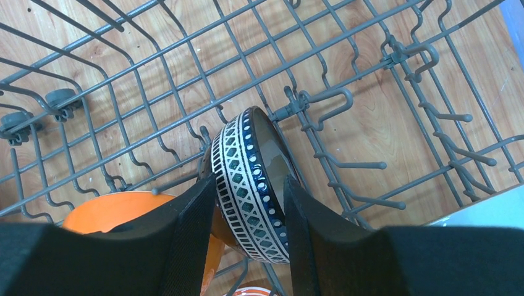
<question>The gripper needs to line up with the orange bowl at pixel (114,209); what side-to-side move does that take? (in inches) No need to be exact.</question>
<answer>Left 3 in.</answer>
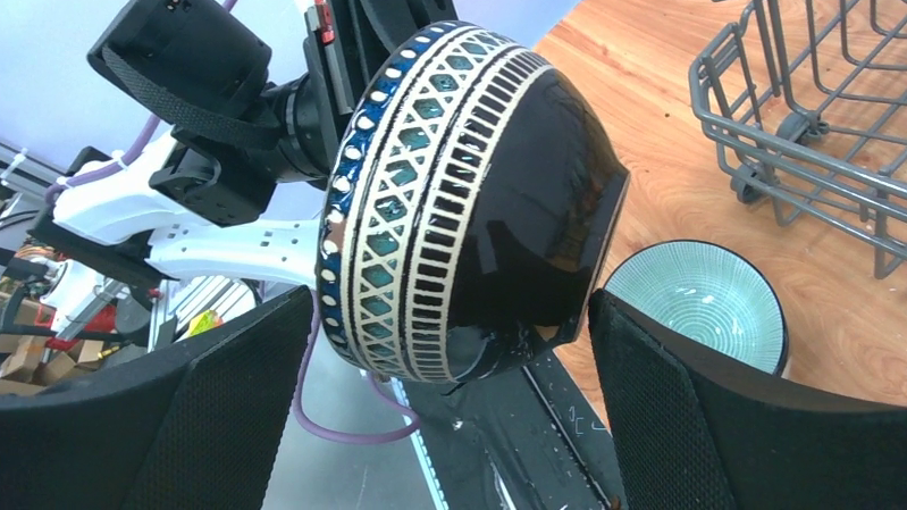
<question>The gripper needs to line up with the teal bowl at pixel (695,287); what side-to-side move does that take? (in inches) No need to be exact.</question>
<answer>Right 6 in.</answer>
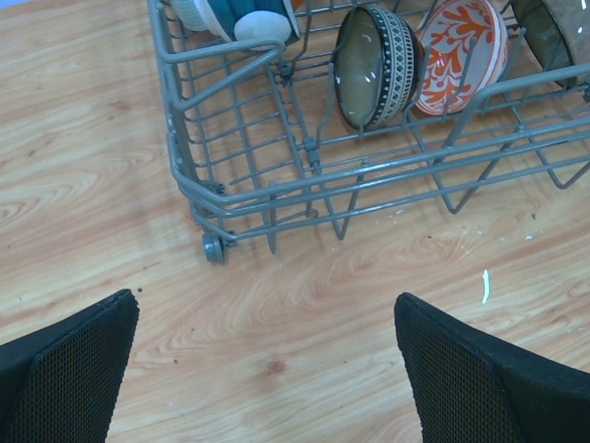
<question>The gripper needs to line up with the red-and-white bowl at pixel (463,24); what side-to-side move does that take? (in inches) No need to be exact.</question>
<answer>Right 8 in.</answer>
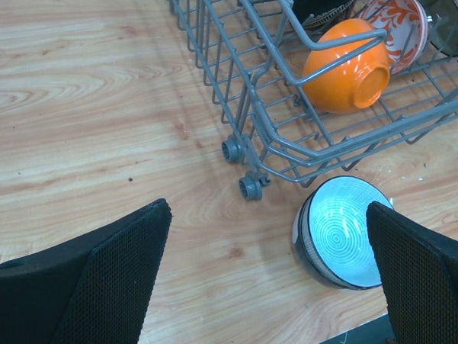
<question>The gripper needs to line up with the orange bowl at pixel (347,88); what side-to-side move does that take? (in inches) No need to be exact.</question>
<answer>Right 3 in.</answer>
